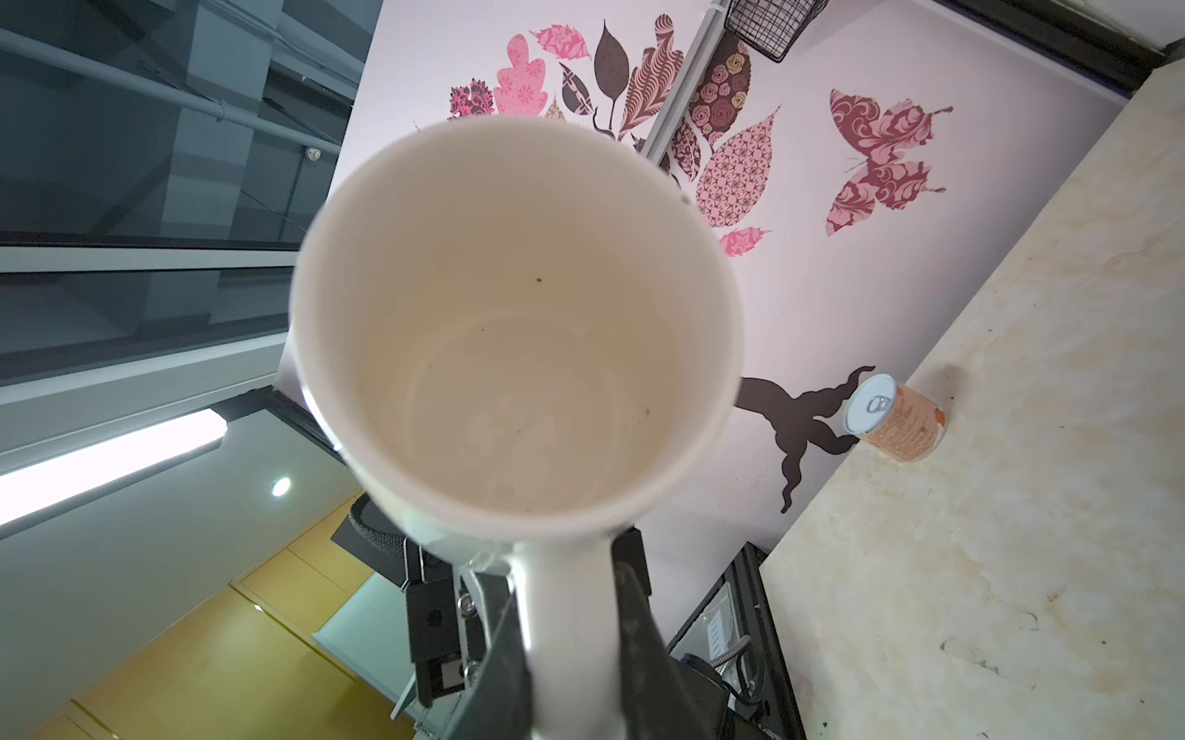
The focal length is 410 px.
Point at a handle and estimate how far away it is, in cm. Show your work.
Position in the image: (569, 628)
Endpoints: (523, 644), (618, 636)
Size in pixels = sqrt((618 - 523)**2 + (644 - 636)**2) = 95 px
Actual size ~ 1.7 cm
Depth = focal length * actual size / size in pixels = 410 * 1.7 / 95 = 7.3 cm
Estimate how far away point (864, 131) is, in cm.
55.8
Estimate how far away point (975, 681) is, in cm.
30.6
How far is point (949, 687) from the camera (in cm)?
31.9
